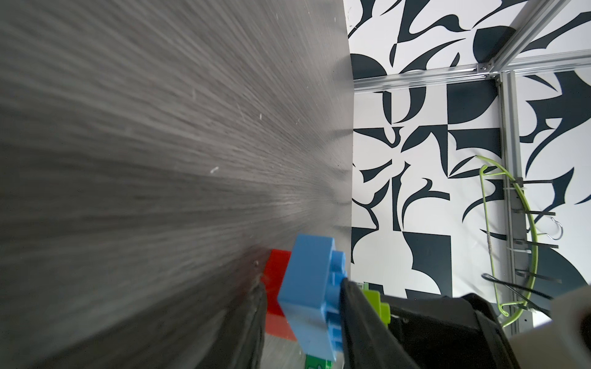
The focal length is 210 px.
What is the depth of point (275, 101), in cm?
12.0
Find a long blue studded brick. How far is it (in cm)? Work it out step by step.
Pixel: (308, 296)
Opposite edges: (278, 295), (339, 299)
Span in the image = √((339 − 278)² + (299 − 295)²) = 61 px
Physical span ≈ 2.4 cm
Depth = focal length × physical span ÷ span in the image = 210 × 2.4 ÷ 61 = 8.3 cm
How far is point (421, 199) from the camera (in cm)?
65.6
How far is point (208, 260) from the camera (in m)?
0.073
